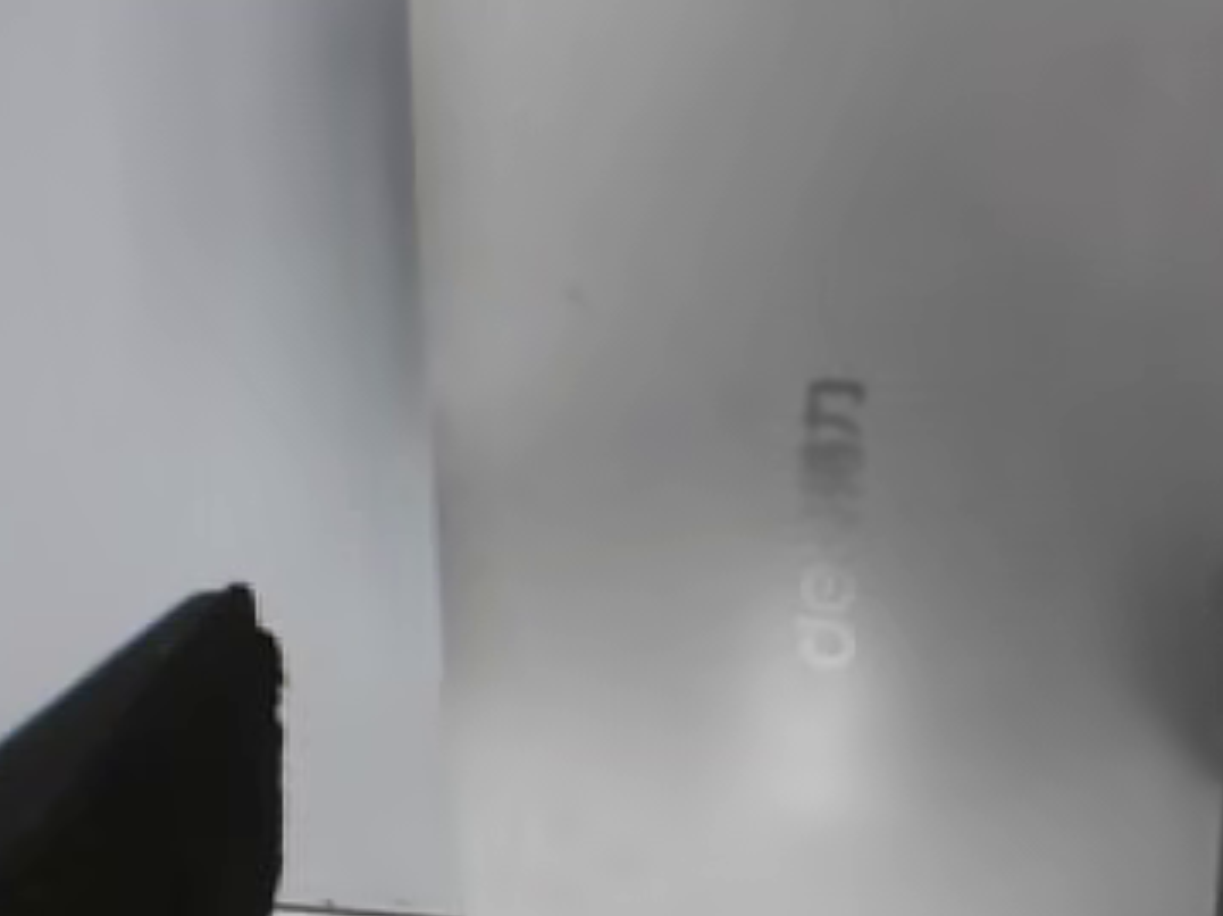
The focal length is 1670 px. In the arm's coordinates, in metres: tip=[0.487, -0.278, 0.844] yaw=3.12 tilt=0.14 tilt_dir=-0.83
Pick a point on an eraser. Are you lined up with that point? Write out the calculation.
Eraser: pixel (843, 369)
Spot straight below the gripper: (775, 616)
Offset right in the picture ~ 0.005 m
Offset up in the picture ~ 0.020 m
Picture right, in the arm's axes = (cos(yaw), sin(yaw)) = (cos(3.12), sin(3.12)) = (-1.000, 0.022)
Picture up, in the arm's axes = (-sin(yaw), cos(yaw)) = (-0.022, -1.000)
Move = offset right * picture right + offset up * picture up = 0.005 * (-1.000, 0.022) + 0.020 * (-0.022, -1.000) = (-0.005, -0.020) m
Target = tip + move = (0.487, -0.278) + (-0.005, -0.020) = (0.482, -0.298) m
Distance to move = sqrt((-0.005)**2 + (-0.020)**2) = 0.021 m
Lined up (within 0.02 m)? 0.021 >= 0.02, so no
